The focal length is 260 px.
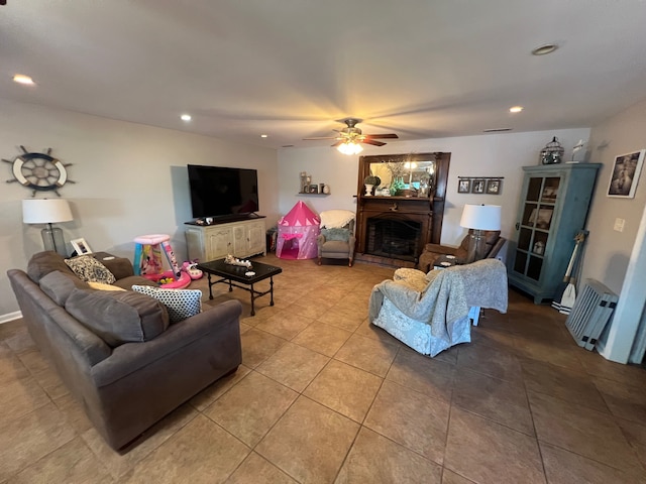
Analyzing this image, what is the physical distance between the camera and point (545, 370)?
2.24 m

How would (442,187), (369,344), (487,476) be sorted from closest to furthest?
(487,476) → (369,344) → (442,187)

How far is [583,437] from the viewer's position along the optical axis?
1.65 m

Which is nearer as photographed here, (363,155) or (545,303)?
(545,303)

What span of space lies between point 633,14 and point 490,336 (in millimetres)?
2612

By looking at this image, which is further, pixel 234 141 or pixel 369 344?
pixel 234 141

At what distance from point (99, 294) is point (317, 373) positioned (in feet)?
5.41

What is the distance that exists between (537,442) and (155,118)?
192 inches

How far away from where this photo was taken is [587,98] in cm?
239

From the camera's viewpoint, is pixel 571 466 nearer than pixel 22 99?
Yes

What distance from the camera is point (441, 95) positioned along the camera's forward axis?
2.37m

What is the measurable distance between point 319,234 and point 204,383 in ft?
12.3

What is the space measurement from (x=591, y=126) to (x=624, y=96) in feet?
4.77

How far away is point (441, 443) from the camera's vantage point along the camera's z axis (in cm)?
160

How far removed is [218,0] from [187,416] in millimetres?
2404

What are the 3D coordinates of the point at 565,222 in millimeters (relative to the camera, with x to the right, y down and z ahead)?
(3040, -247, 3248)

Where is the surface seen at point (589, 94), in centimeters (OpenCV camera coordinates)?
(236, -131, 229)

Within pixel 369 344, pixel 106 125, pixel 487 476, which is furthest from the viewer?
pixel 106 125

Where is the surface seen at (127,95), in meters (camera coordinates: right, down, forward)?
(-1.88, -1.41, 2.50)

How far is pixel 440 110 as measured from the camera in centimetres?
281

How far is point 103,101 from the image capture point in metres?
2.69

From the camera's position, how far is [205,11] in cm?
128

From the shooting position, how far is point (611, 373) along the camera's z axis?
2.20 m
